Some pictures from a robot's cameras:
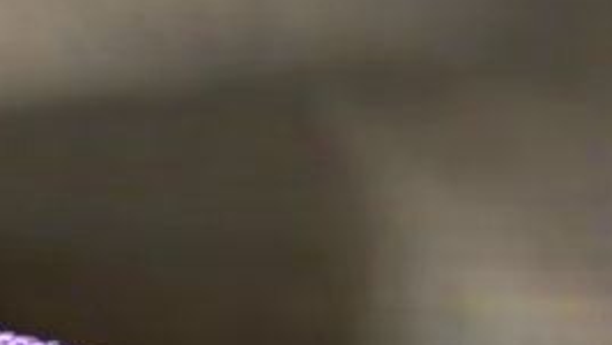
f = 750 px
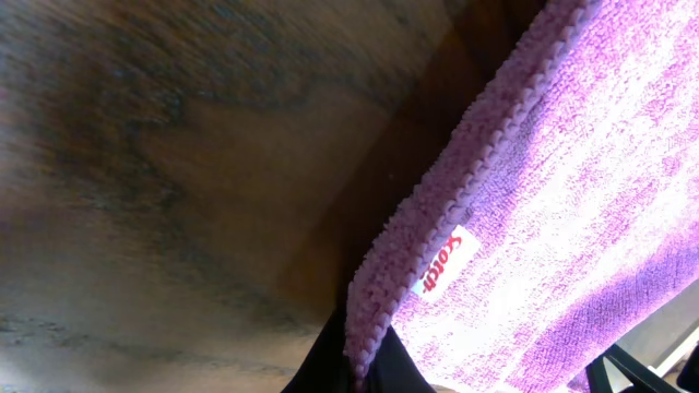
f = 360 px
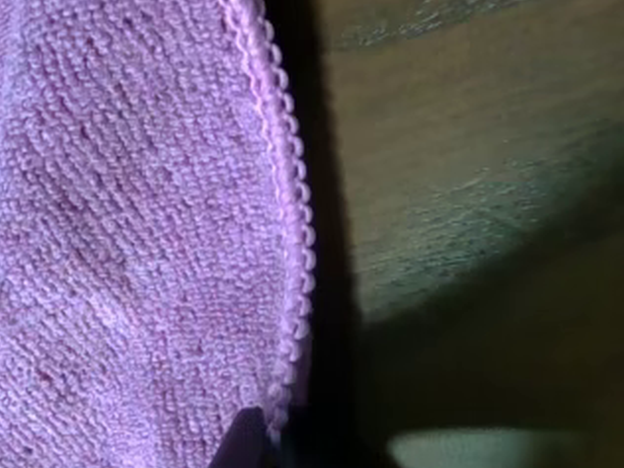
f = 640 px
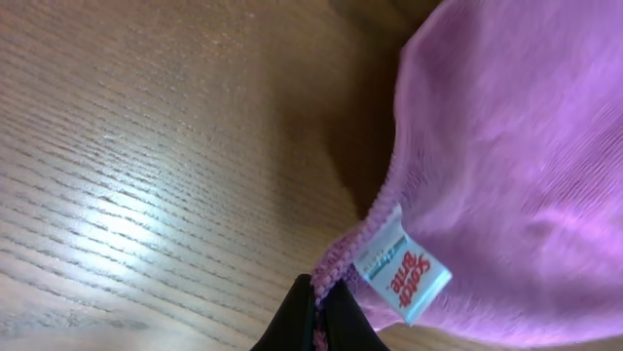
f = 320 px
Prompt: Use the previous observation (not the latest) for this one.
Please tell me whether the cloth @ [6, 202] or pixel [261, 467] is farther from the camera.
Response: The cloth @ [6, 202].

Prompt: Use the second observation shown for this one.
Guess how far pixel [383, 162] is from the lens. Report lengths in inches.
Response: 3.0 in.

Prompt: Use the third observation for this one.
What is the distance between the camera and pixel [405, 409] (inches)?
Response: 3.3 in.

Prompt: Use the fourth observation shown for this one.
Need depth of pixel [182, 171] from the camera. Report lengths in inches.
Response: 5.9 in.

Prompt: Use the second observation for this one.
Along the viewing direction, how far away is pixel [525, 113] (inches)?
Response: 2.9 in.

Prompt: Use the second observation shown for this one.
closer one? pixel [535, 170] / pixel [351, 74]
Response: Pixel [351, 74].

